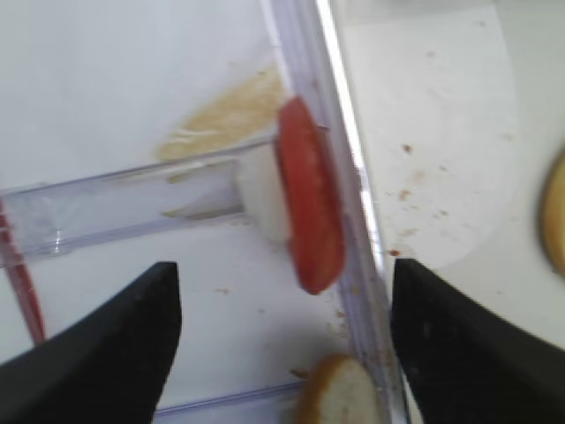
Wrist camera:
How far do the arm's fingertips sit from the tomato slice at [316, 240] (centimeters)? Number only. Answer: 5.5
